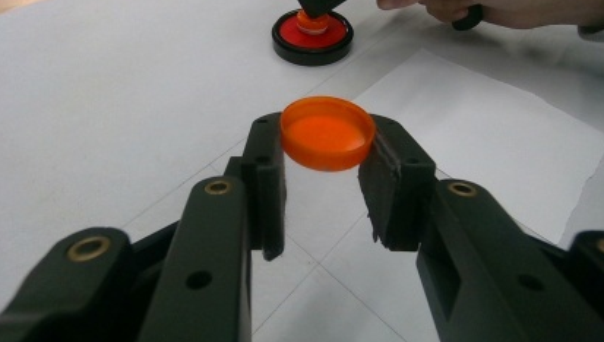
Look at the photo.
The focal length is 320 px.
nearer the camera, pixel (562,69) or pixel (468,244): Pixel (468,244)
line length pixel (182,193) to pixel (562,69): 30.7 cm
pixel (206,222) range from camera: 6.6 cm
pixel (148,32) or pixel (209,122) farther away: Pixel (148,32)
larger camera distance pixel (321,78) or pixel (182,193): Pixel (321,78)
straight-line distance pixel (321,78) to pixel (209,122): 9.3 cm
